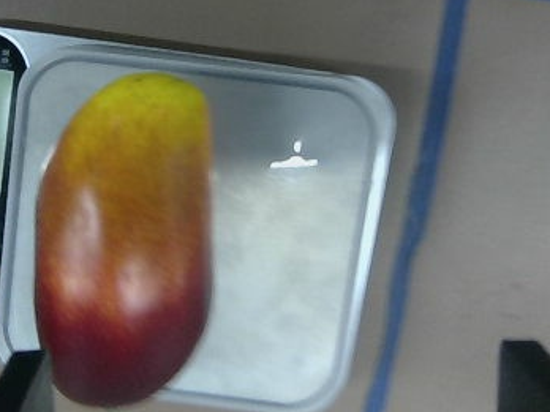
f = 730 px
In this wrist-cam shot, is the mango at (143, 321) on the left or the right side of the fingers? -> Left, no doubt.
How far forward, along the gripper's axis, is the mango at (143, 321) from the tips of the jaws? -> Approximately 8.1 cm.
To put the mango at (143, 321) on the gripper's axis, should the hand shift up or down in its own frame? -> Move down.
